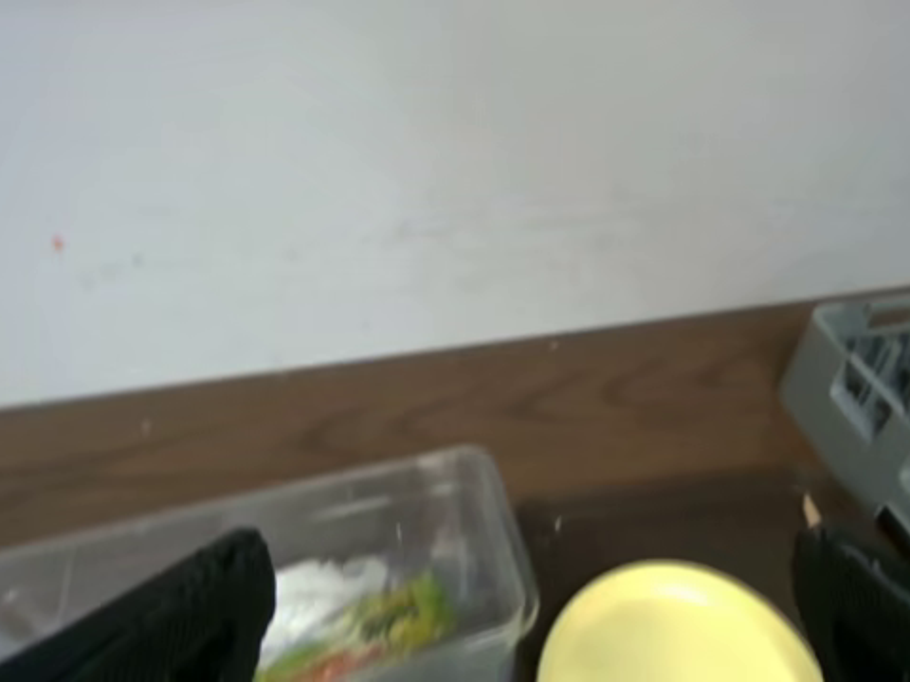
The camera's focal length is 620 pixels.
Euclidean distance to the yellow plate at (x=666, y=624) from fingertips ... 39 cm
